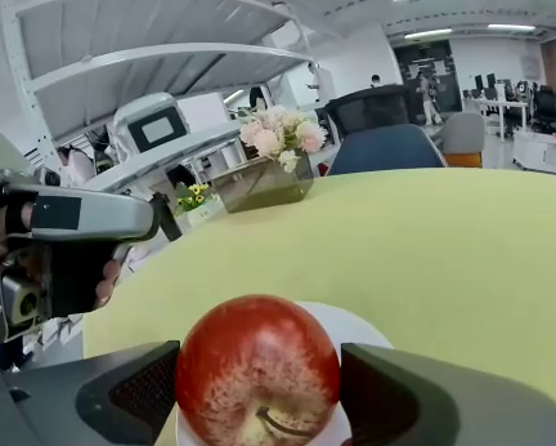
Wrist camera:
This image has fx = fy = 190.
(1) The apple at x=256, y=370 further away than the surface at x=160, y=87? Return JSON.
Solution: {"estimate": false}
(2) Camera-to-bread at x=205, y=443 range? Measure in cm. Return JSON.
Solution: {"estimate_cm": null}
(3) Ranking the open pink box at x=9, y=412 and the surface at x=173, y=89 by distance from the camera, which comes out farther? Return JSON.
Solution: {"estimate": null}
